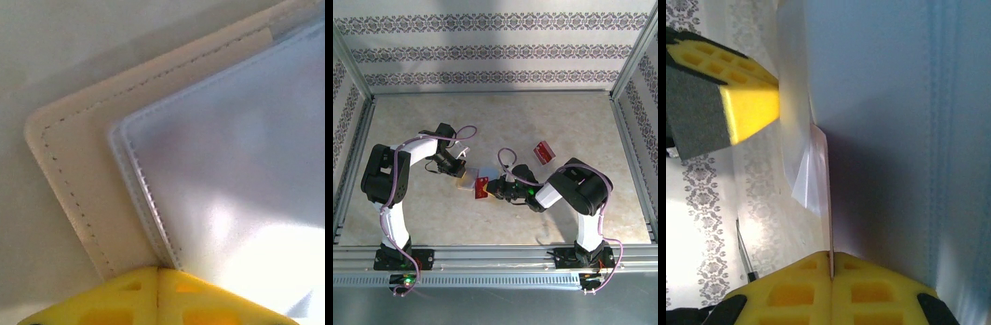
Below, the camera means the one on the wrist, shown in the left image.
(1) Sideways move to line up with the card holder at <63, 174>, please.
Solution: Left: 0.020 m.
